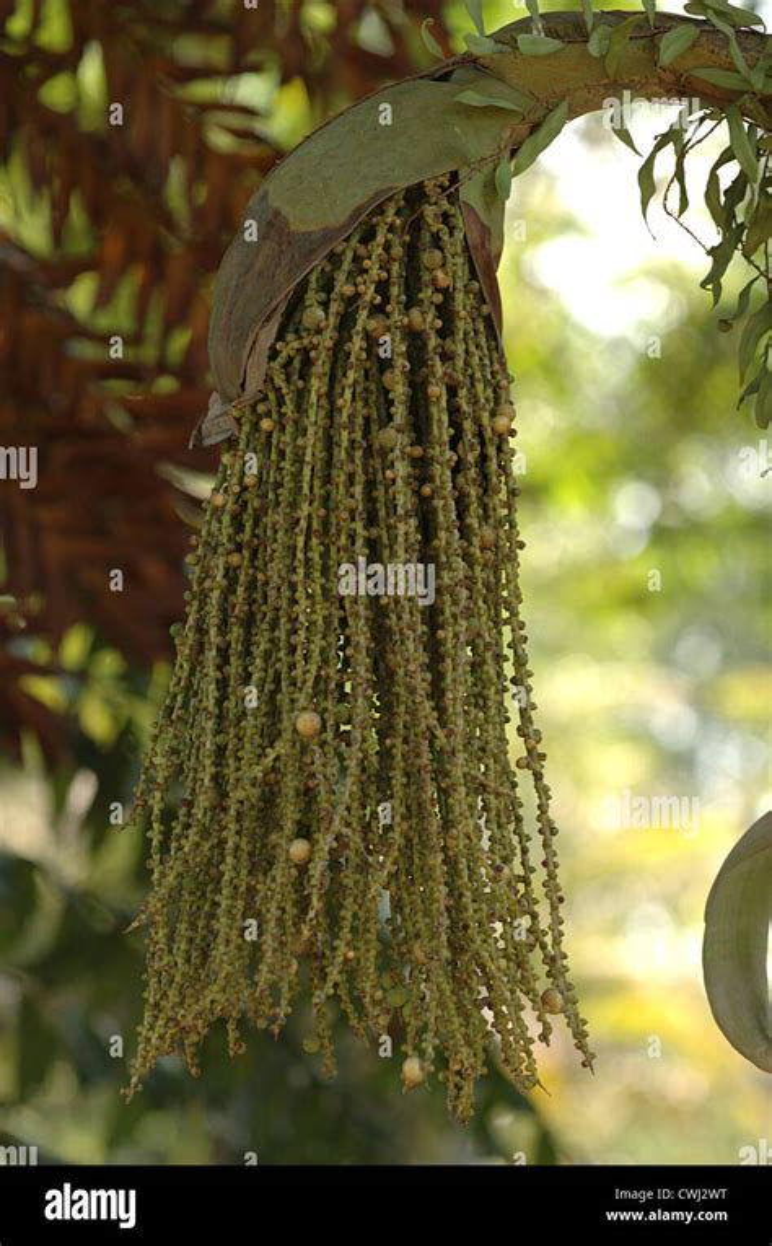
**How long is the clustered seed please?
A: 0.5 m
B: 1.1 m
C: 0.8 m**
A: 0.5 m

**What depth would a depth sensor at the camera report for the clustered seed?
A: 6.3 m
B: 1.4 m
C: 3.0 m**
B: 1.4 m

